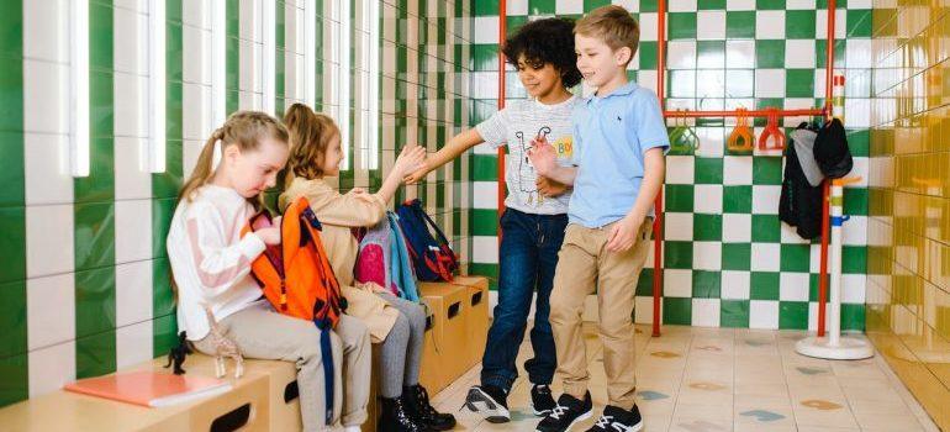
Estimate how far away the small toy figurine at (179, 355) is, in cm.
219.7
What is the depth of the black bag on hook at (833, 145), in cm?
399.2
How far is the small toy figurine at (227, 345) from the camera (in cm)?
223.2
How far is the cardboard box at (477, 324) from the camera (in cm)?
371.3
